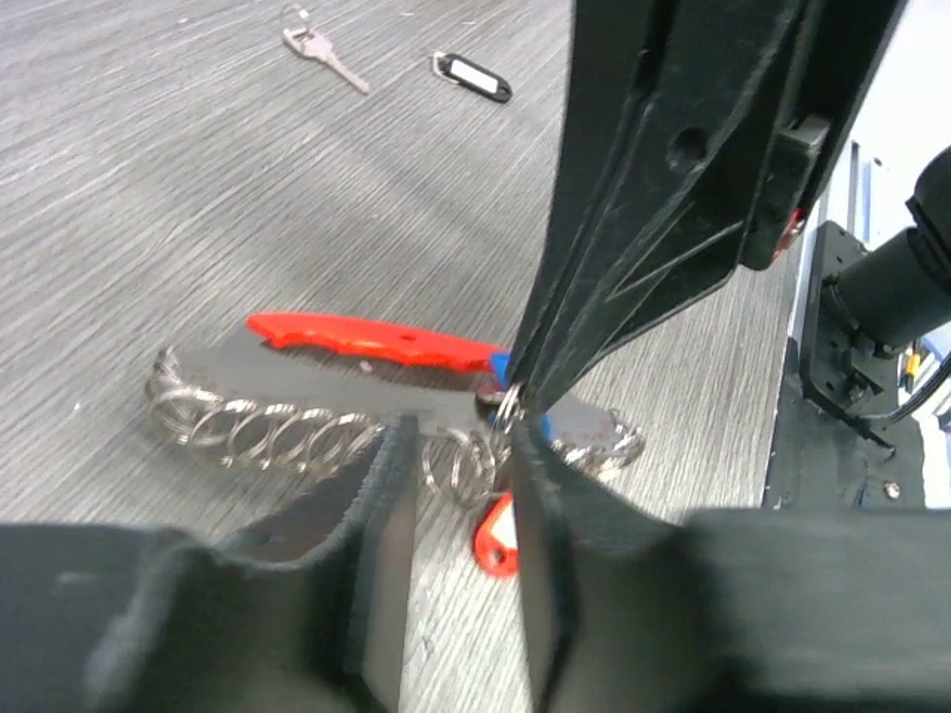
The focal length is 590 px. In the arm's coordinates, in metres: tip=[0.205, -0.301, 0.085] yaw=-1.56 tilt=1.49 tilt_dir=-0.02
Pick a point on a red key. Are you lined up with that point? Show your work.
Red key: pixel (498, 538)
Going straight down, the gripper lands at: (437, 462)
Offset right in the picture: about 0.039 m
Offset up in the picture: about -0.004 m
Picture right, in the arm's axes = (cos(yaw), sin(yaw)) = (cos(-1.56), sin(-1.56)) = (0.011, -1.000)
Picture up, in the arm's axes = (-sin(yaw), cos(yaw)) = (1.000, 0.011)
Move = offset right * picture right + offset up * picture up = 0.039 * (0.011, -1.000) + (-0.004) * (1.000, 0.011) = (-0.004, -0.039) m
Target = tip + move = (0.205, -0.301) + (-0.004, -0.039) = (0.201, -0.340) m
Distance to move = sqrt((-0.004)^2 + (-0.039)^2) = 0.039 m
Lined up (within 0.02 m)? 0.039 >= 0.02, so no
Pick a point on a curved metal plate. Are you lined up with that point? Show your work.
Curved metal plate: pixel (327, 383)
Going straight down, the gripper lands at: (437, 462)
Offset right in the picture: about -0.032 m
Offset up in the picture: about 0.026 m
Picture right, in the arm's axes = (cos(yaw), sin(yaw)) = (cos(-1.56), sin(-1.56)) = (0.011, -1.000)
Picture up, in the arm's axes = (-sin(yaw), cos(yaw)) = (1.000, 0.011)
Move = offset right * picture right + offset up * picture up = -0.032 * (0.011, -1.000) + 0.026 * (1.000, 0.011) = (0.026, 0.032) m
Target = tip + move = (0.205, -0.301) + (0.026, 0.032) = (0.231, -0.269) m
Distance to move = sqrt(0.026^2 + 0.032^2) = 0.041 m
Lined up (within 0.02 m)? 0.041 >= 0.02, so no
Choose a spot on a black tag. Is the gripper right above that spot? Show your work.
Black tag: pixel (473, 73)
Going straight down, the gripper lands at: (437, 462)
Offset right in the picture: about 0.026 m
Offset up in the picture: about 0.278 m
Picture right, in the arm's axes = (cos(yaw), sin(yaw)) = (cos(-1.56), sin(-1.56)) = (0.011, -1.000)
Picture up, in the arm's axes = (-sin(yaw), cos(yaw)) = (1.000, 0.011)
Move = offset right * picture right + offset up * picture up = 0.026 * (0.011, -1.000) + 0.278 * (1.000, 0.011) = (0.278, -0.023) m
Target = tip + move = (0.205, -0.301) + (0.278, -0.023) = (0.483, -0.324) m
Distance to move = sqrt(0.278^2 + (-0.023)^2) = 0.279 m
Lined up (within 0.02 m)? 0.279 >= 0.02, so no
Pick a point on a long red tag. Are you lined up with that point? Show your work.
Long red tag: pixel (372, 337)
Going straight down, the gripper lands at: (437, 462)
Offset right in the picture: about -0.017 m
Offset up in the picture: about 0.058 m
Picture right, in the arm's axes = (cos(yaw), sin(yaw)) = (cos(-1.56), sin(-1.56)) = (0.011, -1.000)
Picture up, in the arm's axes = (-sin(yaw), cos(yaw)) = (1.000, 0.011)
Move = offset right * picture right + offset up * picture up = -0.017 * (0.011, -1.000) + 0.058 * (1.000, 0.011) = (0.058, 0.018) m
Target = tip + move = (0.205, -0.301) + (0.058, 0.018) = (0.263, -0.283) m
Distance to move = sqrt(0.058^2 + 0.018^2) = 0.061 m
Lined up (within 0.02 m)? 0.061 >= 0.02, so no
